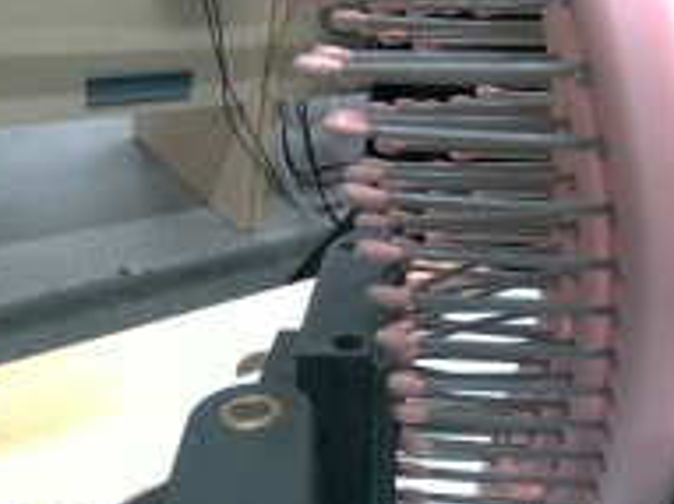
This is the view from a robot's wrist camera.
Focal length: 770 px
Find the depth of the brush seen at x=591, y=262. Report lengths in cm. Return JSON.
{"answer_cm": 6.7}
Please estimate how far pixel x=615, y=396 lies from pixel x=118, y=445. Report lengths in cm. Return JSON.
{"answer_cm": 39.9}
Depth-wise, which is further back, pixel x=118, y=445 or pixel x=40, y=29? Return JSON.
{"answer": "pixel x=40, y=29"}
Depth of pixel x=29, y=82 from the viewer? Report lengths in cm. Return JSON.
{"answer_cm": 140.9}
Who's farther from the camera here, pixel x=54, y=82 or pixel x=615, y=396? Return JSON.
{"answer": "pixel x=54, y=82"}
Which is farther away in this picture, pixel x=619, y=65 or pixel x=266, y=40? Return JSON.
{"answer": "pixel x=266, y=40"}
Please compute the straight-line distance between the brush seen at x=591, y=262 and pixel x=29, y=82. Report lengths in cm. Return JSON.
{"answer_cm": 148.4}
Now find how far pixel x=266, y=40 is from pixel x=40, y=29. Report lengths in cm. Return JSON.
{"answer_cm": 44.9}
